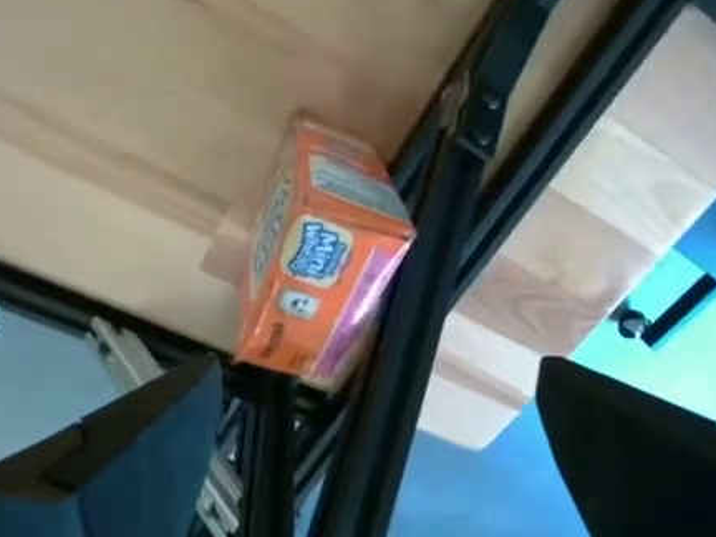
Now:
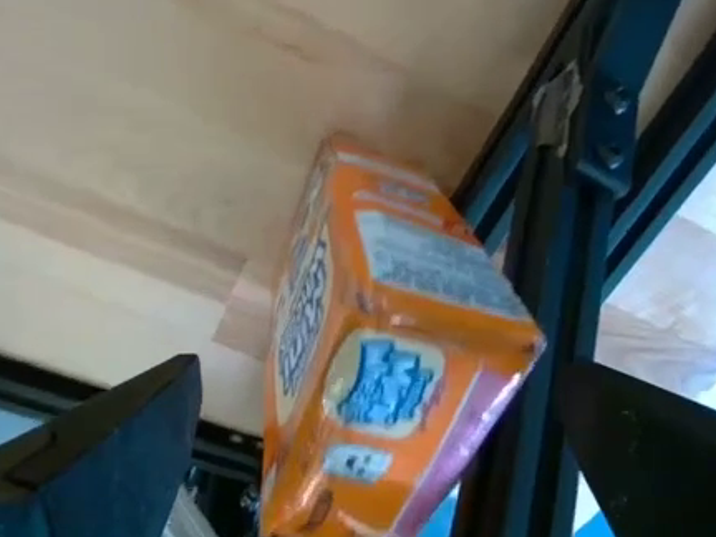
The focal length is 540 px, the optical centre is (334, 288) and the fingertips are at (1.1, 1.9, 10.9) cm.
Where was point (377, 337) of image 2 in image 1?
[313, 220]
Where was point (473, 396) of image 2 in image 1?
[371, 264]
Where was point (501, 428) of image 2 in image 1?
[390, 295]
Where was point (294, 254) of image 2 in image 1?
[267, 196]
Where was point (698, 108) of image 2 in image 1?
[560, 110]
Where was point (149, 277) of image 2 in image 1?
[152, 214]
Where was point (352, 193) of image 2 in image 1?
[309, 145]
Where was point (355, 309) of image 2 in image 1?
[301, 205]
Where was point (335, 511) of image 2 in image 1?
[285, 339]
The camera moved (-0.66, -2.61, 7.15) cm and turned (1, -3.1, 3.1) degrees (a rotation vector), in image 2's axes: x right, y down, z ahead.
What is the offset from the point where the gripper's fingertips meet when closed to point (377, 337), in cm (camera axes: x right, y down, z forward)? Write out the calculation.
Same point in image 1: (313, 220)
Lens distortion: small
With the camera's turn undone = (313, 220) rotated by (-1, 3.1, -3.1) degrees = (339, 230)
Shift in y = 230 - 337 = -107 px
Pixels from centre = 230 - 288 = -58 px
Depth = (focal length * move down - pixels from centre * move ahead) / shift = (540 * (-2.61) - (-58) * 7.15) / (-107) = (-1409.4 - (-414.7)) / (-107) = -994.7 / (-107) = 9.3 cm
Right of the camera = (x - centre x) * depth / focal length = (377 - 334) * 9.3 / 540 = 0.7 cm
Down from the camera = (y - centre y) * depth / focal length = (337 - 288) * 9.3 / 540 = 0.8 cm
Offset = (right, down, depth) - fingertips = (0.7, 0.8, 9.3) - (1.1, 1.9, 10.9) = (-0.4, -1.1, -1.6) cm
Would the fingertips close on that exact spot? maybe
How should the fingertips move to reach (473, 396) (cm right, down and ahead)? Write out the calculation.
Same point in image 1: (371, 264)
Lens distortion: small
With the camera's turn undone = (371, 264) rotated by (-1, 3.1, -3.1) degrees = (399, 271)
Shift in y = 271 - 396 = -125 px
Pixels from centre = 271 - 288 = -17 px
Depth = (focal length * move down - pixels from centre * move ahead) / shift = (540 * (-2.61) - (-17) * 7.15) / (-125) = (-1409.4 - (-121.55)) / (-125) = -1287.85 / (-125) = 10.3 cm
Right of the camera = (x - centre x) * depth / focal length = (473 - 334) * 10.3 / 540 = 2.7 cm
Down from the camera = (y - centre y) * depth / focal length = (396 - 288) * 10.3 / 540 = 2.1 cm
Offset = (right, down, depth) - fingertips = (2.7, 2.1, 10.3) - (1.1, 1.9, 10.9) = (1.6, 0.2, -0.6) cm
Would the fingertips close on that exact spot? yes
